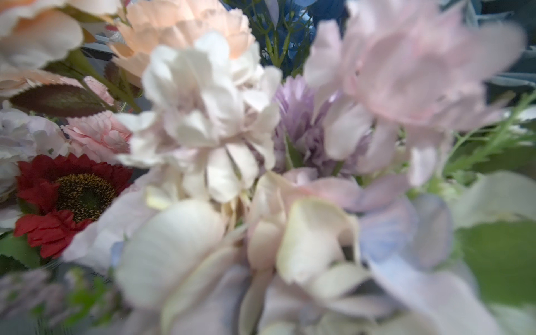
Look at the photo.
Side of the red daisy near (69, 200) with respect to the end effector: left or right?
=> Left.
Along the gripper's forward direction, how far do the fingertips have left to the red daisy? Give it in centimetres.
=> Approximately 7.3 cm.
